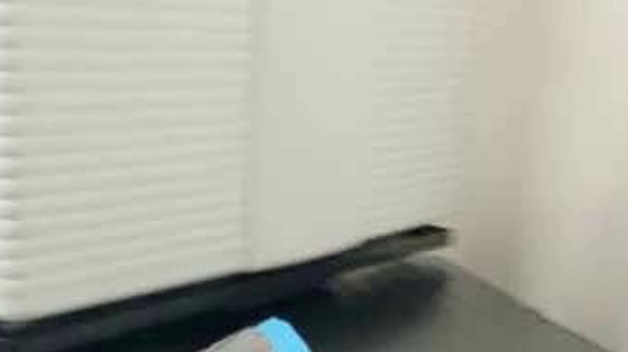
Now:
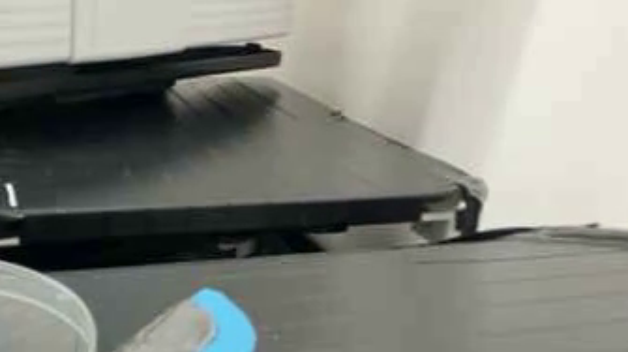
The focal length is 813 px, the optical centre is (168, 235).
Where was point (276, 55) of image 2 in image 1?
[450, 233]
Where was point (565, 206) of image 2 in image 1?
out of view
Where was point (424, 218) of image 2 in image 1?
out of view
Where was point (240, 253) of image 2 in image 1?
out of view
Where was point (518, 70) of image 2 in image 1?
out of view
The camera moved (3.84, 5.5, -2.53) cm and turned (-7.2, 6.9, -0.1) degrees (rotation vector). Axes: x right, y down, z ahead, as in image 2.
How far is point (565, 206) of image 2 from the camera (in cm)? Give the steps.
In image 1: out of view, so can't triangulate
Estimated depth ≈ 38.8 cm
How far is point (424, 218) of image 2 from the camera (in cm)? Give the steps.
In image 1: out of view, so can't triangulate
Estimated depth ≈ 35.0 cm
